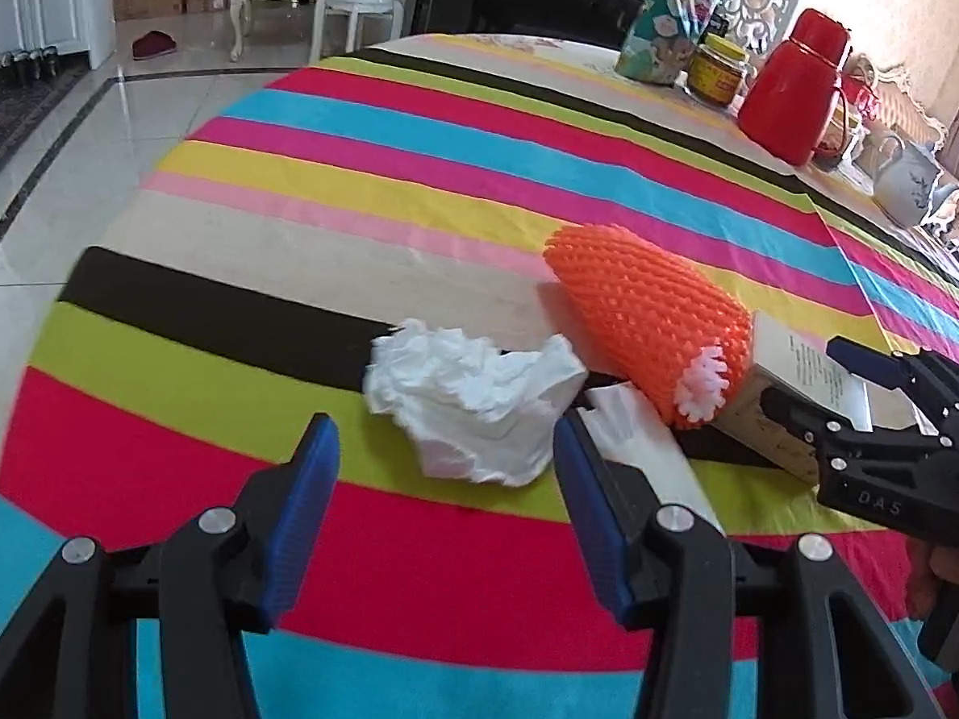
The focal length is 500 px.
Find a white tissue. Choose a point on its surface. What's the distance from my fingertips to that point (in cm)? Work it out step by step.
Where the fingertips would meet: pixel (446, 432), depth ~ 13.1 cm
White tissue: pixel (478, 410), depth ~ 18.6 cm
Ahead = object depth - fingertip depth = 18.6 - 13.1 = 5.5 cm
Right of the fingertips ~ 1.2 cm
Down from the fingertips ~ 0.6 cm
Straight-line distance = sqrt(ahead**2 + right**2 + down**2) = sqrt(5.5**2 + 1.2**2 + 0.6**2) = 5.7 cm
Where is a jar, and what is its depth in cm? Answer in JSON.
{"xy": [715, 72], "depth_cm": 62.4}
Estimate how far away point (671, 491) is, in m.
0.187
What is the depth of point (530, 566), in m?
0.180
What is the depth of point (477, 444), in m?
0.190
